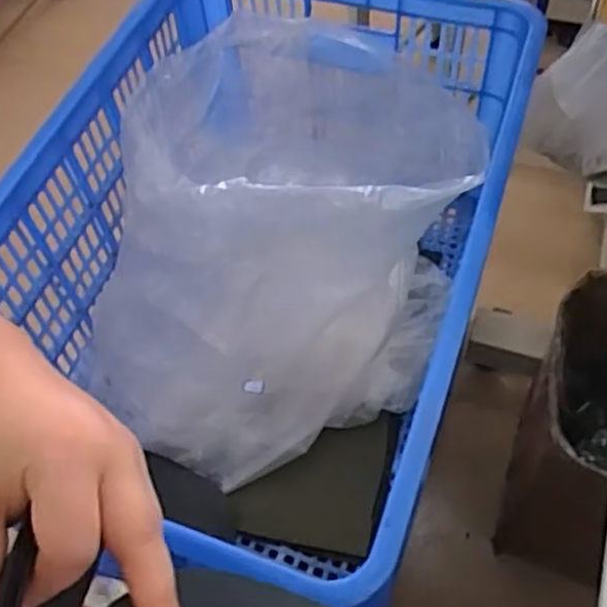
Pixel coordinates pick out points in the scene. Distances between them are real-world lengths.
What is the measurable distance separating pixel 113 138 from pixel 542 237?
0.79 m

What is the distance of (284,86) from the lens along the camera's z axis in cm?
88.6

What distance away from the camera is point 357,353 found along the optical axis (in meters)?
0.78

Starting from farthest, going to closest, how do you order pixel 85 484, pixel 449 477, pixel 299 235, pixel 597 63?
pixel 449 477 → pixel 597 63 → pixel 299 235 → pixel 85 484

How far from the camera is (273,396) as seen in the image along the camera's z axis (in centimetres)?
79.8

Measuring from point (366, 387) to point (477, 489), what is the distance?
1.181ft

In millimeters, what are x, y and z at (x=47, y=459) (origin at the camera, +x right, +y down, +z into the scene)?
(-98, 60, 285)

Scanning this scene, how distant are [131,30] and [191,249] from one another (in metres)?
0.27

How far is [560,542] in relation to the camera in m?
0.98

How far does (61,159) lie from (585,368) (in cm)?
65.7

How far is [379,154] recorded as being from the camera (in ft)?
3.10

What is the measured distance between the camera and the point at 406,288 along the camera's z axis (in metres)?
0.84

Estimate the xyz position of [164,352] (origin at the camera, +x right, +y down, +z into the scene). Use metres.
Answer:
(-0.138, 0.047, 0.729)

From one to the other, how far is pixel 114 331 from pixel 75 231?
0.11 meters

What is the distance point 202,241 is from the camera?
0.69 m

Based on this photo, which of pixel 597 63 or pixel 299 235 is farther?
pixel 597 63

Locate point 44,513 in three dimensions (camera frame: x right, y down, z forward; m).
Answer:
(-0.097, 0.078, 0.280)

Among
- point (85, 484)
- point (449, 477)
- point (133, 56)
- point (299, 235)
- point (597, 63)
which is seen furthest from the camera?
point (449, 477)

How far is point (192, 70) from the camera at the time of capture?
30.13 inches

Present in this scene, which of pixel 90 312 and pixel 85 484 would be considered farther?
pixel 90 312

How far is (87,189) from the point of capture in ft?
2.41

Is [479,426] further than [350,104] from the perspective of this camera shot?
Yes

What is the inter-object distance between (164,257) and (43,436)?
0.44 metres
